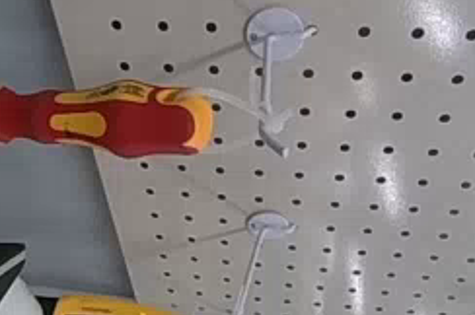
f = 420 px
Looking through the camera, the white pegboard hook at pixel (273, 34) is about 10 in away.
